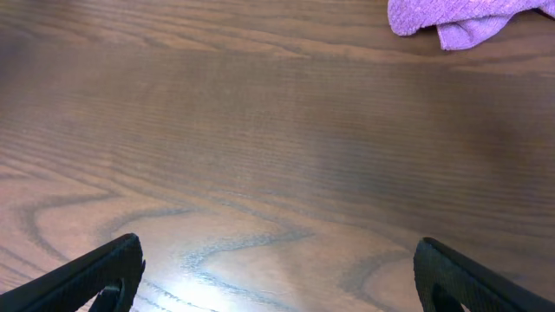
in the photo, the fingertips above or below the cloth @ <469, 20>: below
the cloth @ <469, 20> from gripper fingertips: 30 centimetres
